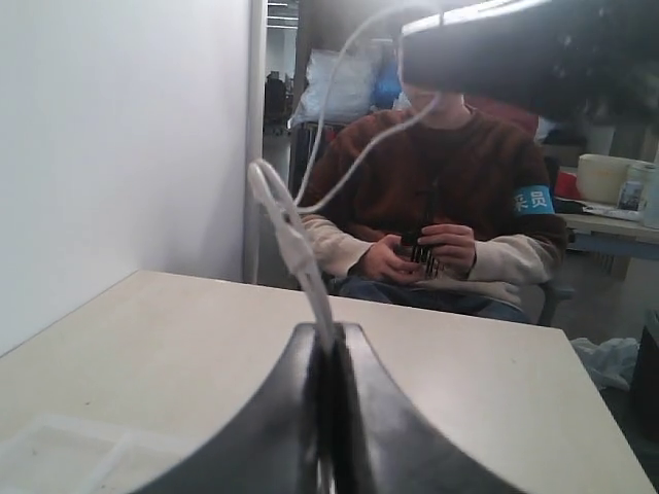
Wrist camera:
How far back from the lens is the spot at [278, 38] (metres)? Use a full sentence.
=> From the viewpoint of this photo, the spot at [278, 38] is 4.372 m away.
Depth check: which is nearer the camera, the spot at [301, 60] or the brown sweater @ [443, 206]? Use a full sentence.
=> Depth-wise, of the spot at [301, 60] and the brown sweater @ [443, 206], the nearer is the brown sweater @ [443, 206].
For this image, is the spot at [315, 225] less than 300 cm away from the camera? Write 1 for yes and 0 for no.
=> 1
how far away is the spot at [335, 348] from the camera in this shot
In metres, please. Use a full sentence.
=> Looking through the camera, the spot at [335, 348] is about 0.102 m away.
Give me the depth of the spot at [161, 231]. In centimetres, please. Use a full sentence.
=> The spot at [161, 231] is at a depth of 92.3 cm.
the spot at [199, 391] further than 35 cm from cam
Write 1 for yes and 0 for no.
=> 1
